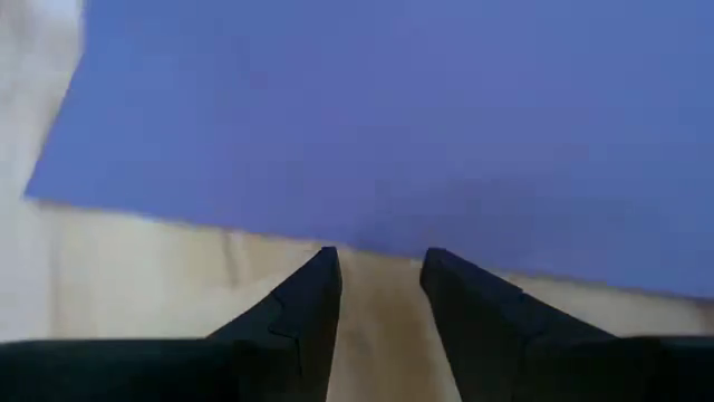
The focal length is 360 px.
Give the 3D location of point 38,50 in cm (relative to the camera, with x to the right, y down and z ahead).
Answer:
(-12.1, -5.8, 13.6)

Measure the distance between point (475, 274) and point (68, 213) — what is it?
0.418 feet

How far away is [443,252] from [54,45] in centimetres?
16.2

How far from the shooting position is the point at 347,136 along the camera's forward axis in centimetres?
12.8

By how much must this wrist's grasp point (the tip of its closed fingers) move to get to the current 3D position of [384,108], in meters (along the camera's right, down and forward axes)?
(-0.001, -0.052, 0.020)

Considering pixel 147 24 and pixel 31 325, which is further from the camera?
pixel 147 24

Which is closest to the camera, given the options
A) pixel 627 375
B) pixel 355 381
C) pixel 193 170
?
pixel 627 375

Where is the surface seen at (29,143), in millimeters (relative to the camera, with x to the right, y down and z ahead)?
(-116, -21, 126)

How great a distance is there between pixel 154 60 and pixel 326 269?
103mm

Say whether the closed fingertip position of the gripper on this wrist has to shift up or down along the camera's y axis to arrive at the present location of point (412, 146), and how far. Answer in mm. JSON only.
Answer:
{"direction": "up", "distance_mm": 38}

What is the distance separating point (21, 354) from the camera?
33mm

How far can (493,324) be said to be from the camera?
6.8cm

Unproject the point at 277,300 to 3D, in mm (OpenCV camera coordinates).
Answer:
(-15, 19, 69)

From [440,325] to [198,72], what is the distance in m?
0.113

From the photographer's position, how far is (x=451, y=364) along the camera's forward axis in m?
0.087

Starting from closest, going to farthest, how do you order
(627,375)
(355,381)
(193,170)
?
(627,375) < (355,381) < (193,170)

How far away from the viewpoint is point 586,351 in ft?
0.149

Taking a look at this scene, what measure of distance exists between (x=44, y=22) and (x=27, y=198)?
72 mm

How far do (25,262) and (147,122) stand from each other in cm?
5.8

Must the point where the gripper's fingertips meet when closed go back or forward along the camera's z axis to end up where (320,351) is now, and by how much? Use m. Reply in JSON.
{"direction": "back", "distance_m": 0.038}

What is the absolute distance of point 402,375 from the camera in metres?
0.100

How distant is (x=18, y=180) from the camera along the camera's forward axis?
123 mm

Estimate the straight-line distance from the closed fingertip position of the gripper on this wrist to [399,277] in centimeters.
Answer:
0.6

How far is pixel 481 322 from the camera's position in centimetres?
7.2

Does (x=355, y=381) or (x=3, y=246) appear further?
(x=3, y=246)

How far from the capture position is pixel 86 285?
10.8 centimetres

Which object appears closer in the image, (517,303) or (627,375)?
(627,375)
